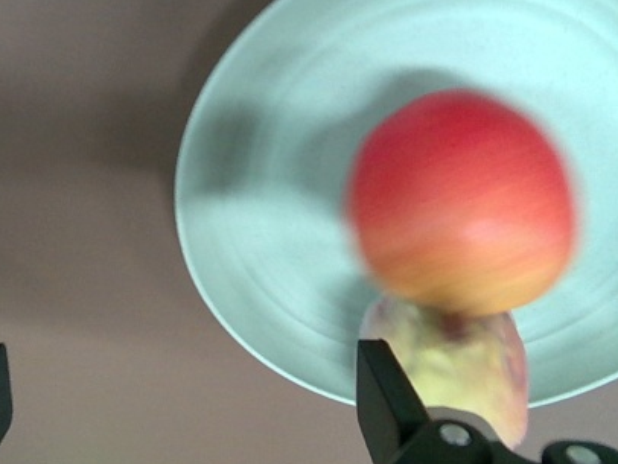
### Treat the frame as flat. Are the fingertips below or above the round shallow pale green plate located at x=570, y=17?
The fingertips appear below the round shallow pale green plate located at x=570, y=17 in the frame.

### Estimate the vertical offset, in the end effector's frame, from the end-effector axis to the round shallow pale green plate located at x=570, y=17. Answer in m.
Shift 0.099 m up.

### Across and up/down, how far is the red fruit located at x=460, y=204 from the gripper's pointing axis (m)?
Move 0.085 m right and 0.039 m up.

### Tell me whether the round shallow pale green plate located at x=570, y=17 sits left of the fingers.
nope

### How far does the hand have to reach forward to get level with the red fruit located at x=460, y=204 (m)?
Looks like 0.022 m.

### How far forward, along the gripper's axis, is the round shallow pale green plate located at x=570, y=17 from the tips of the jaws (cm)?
5.3 cm more.

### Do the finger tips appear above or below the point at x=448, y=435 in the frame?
The finger tips appear above the point at x=448, y=435 in the frame.

